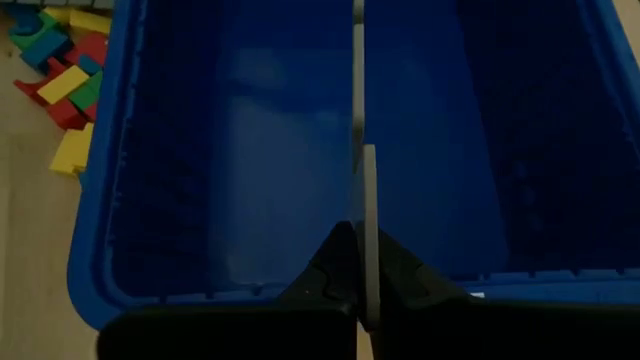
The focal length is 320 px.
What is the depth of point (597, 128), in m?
0.272
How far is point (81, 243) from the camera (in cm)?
20.6
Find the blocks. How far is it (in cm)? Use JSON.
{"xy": [65, 86], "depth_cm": 42.9}
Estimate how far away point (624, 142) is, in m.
0.251
